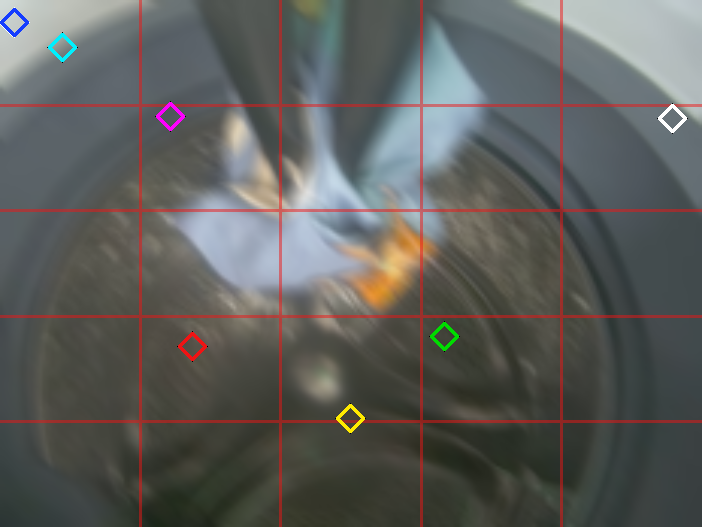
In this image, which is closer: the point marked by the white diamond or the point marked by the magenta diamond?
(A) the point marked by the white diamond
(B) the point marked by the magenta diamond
(A) the point marked by the white diamond

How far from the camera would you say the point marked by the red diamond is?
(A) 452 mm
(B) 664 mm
(A) 452 mm

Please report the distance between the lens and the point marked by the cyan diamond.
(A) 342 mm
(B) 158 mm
(B) 158 mm

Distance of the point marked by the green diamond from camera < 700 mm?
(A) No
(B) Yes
(B) Yes

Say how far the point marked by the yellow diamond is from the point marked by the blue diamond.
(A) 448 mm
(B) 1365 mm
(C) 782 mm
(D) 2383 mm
(A) 448 mm

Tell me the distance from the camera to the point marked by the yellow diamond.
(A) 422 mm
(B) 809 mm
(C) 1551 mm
(A) 422 mm

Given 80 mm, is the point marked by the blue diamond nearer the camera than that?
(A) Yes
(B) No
(B) No

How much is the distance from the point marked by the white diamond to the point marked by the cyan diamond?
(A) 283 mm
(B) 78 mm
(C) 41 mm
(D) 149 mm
(A) 283 mm

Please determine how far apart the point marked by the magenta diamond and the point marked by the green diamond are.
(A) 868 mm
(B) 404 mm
(B) 404 mm

